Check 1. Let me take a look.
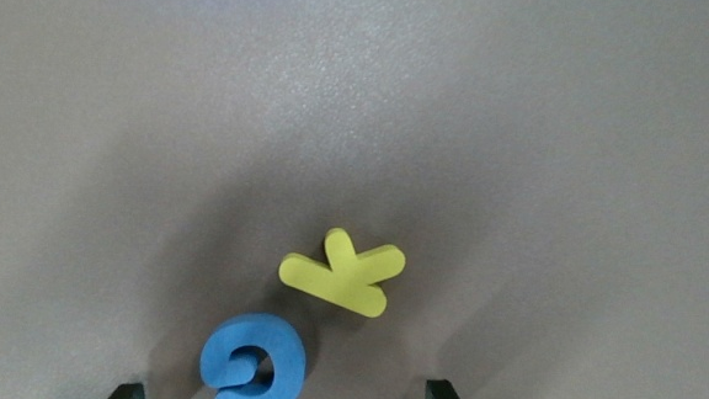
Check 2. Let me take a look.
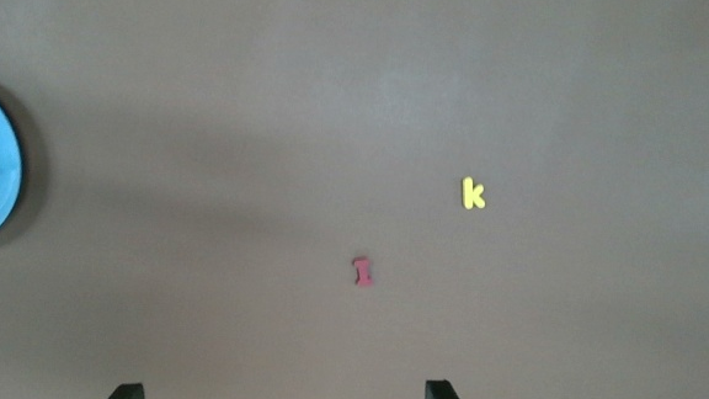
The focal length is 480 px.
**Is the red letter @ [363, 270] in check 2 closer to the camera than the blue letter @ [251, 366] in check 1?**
no

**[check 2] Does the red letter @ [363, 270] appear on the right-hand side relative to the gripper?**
yes

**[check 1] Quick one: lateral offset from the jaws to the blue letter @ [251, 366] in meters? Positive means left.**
+0.009

